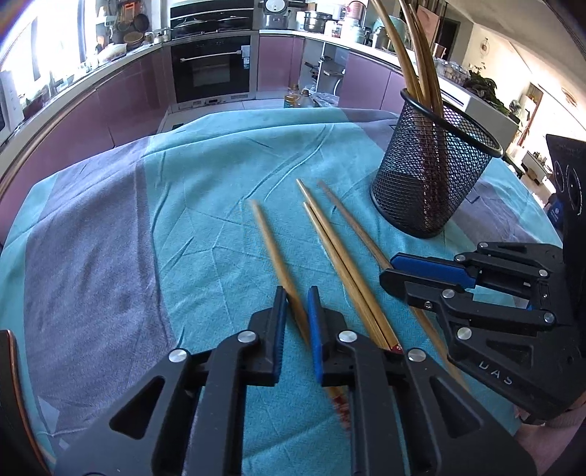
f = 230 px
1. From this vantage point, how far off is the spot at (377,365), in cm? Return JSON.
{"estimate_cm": 6.2}
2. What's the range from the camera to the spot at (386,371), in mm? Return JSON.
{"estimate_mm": 64}
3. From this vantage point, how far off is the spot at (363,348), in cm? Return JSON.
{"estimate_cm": 7.1}
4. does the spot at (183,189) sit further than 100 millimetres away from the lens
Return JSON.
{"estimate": true}
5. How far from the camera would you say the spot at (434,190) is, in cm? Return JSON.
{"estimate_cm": 13.3}
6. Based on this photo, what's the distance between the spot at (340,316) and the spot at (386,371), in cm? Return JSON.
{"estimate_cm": 3.8}
